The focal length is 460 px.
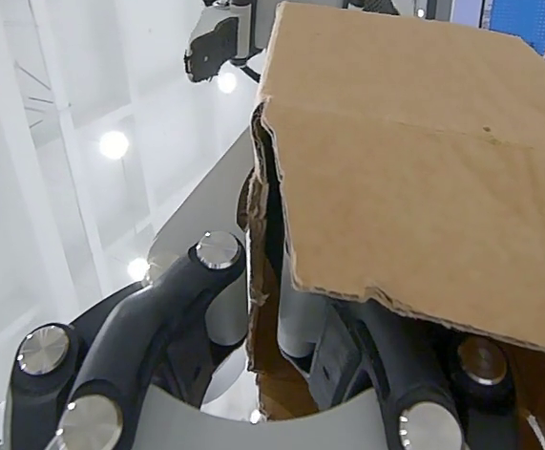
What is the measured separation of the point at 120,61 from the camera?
143.19 inches

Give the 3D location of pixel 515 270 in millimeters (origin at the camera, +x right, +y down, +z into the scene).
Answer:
(38, 8, 76)

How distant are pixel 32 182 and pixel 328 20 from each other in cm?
370.2

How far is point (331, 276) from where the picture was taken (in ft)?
0.245

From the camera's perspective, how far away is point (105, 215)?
397.3 centimetres

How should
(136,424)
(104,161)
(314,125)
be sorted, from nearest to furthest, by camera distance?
1. (136,424)
2. (314,125)
3. (104,161)

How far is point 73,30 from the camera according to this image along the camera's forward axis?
3283 mm

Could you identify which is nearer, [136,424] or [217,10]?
[136,424]

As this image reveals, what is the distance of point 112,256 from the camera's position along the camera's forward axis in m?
4.156

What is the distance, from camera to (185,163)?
4.469m

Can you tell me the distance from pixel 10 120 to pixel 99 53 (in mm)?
849

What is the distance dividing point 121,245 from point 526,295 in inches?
171.39

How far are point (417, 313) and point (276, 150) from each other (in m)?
0.037

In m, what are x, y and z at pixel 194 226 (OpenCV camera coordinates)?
(-0.018, 0.001, 0.101)

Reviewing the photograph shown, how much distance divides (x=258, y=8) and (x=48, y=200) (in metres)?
3.645

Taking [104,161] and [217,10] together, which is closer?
[217,10]

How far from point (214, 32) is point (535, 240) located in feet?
0.558

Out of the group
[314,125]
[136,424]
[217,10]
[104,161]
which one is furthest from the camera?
[104,161]

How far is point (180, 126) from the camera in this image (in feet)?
14.116

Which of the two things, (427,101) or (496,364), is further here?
(427,101)

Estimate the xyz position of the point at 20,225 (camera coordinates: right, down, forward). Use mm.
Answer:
(-1908, 19, 3481)

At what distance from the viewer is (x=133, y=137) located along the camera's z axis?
3.951 metres

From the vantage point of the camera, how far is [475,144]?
9.0 cm
